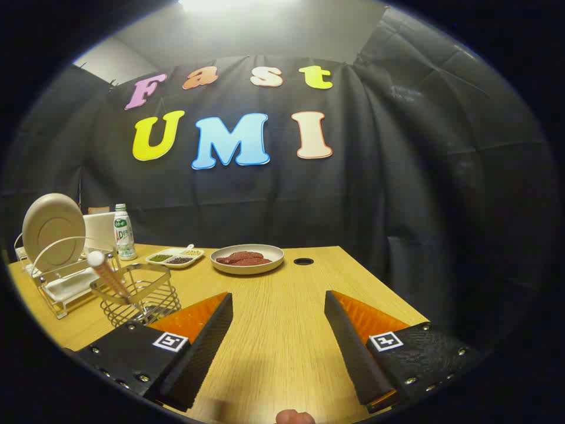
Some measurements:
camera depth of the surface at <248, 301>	11.5 inches
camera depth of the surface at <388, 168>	29.7 inches
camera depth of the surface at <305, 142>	32.2 inches
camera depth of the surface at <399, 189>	28.1 inches
